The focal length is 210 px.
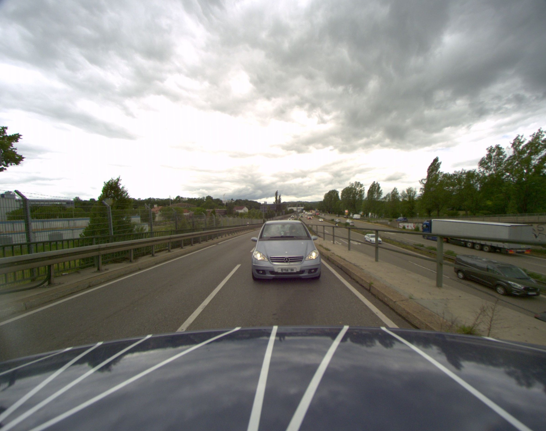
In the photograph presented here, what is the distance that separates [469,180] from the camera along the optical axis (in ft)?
149

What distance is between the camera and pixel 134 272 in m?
6.83

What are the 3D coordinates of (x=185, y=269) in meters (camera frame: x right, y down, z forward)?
(-3.16, 1.96, 7.56)

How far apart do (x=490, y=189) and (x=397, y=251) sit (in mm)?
46309

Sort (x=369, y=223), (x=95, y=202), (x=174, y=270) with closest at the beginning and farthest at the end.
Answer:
(x=174, y=270), (x=95, y=202), (x=369, y=223)

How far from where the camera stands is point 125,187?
11.5 meters

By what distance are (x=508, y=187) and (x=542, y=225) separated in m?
17.4

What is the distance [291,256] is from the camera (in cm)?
511

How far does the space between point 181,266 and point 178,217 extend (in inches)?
232

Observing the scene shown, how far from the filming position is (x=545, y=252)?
26.3m

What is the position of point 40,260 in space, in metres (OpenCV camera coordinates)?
(-5.09, 1.00, 4.62)

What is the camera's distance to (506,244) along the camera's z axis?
84.9 feet

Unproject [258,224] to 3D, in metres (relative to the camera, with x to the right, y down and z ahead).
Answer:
(-3.63, 2.19, 50.40)

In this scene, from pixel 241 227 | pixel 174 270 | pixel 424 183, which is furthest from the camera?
pixel 424 183

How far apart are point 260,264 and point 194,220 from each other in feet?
38.9

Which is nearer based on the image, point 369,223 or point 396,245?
point 396,245

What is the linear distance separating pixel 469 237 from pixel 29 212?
44284mm

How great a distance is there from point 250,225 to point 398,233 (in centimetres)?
3696

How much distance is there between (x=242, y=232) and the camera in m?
28.6

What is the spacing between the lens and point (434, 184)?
190ft

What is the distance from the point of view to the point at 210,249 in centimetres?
1291

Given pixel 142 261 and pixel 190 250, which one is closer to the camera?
pixel 142 261

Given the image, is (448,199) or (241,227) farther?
(448,199)
